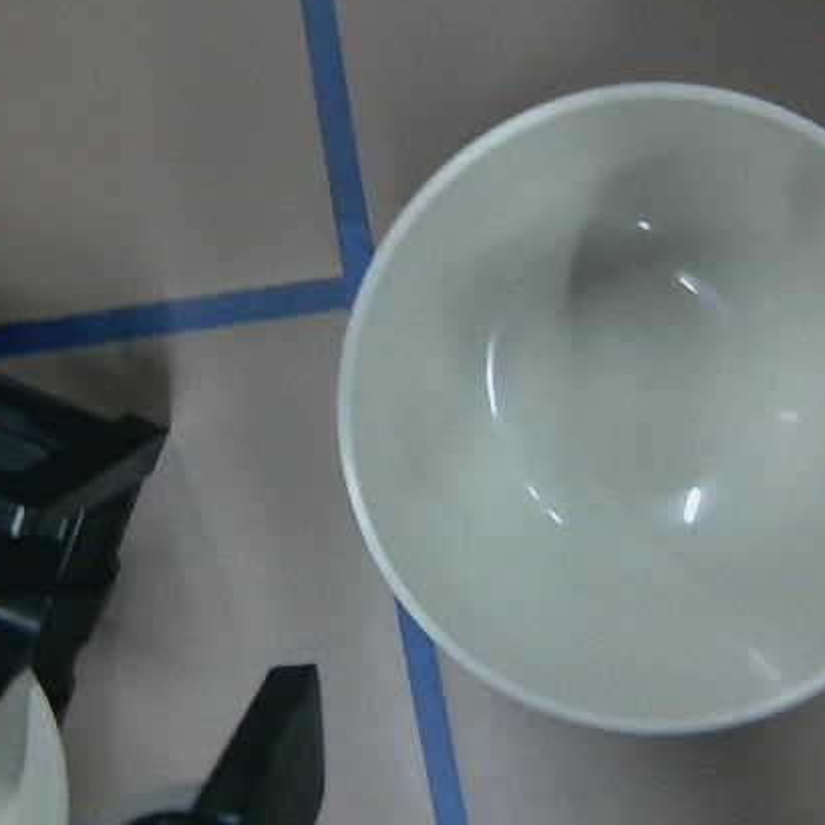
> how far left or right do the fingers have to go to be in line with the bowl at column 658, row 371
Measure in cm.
Right 2.7 cm
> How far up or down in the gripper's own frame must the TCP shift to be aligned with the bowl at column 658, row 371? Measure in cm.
Up 3.5 cm
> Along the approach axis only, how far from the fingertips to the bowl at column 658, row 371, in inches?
5.2 in
